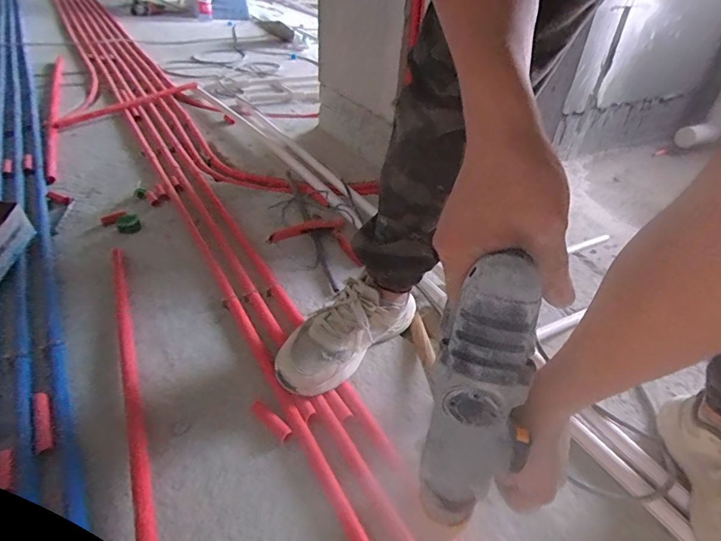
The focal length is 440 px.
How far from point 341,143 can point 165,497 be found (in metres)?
1.088

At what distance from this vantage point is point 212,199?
111.5 cm

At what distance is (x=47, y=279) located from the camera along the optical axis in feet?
2.765

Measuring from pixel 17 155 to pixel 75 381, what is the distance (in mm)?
902

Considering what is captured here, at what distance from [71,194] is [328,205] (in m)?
0.623

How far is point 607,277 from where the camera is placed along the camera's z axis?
31.7 centimetres

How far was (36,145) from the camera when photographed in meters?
1.314

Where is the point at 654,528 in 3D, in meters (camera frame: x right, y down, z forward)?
(0.354, 0.311, 0.513)

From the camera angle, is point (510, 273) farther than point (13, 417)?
No

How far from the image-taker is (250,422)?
62.9 cm

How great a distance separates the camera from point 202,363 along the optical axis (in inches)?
28.17

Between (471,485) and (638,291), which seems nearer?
(638,291)

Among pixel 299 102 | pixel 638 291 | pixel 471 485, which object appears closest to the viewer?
pixel 638 291

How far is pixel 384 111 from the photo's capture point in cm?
126.0

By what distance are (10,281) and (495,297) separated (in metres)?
0.918

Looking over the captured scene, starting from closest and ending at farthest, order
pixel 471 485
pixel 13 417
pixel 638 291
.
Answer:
1. pixel 638 291
2. pixel 471 485
3. pixel 13 417

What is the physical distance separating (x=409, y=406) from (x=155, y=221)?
2.382ft

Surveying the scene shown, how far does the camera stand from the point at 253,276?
34.62 inches

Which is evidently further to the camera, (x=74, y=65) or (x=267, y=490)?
(x=74, y=65)

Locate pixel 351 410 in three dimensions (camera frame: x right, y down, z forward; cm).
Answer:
(-1.2, 20.3, 64.0)

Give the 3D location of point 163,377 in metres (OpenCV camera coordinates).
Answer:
(-0.300, 0.163, 0.687)

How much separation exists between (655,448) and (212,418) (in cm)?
64.1

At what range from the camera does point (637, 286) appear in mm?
296
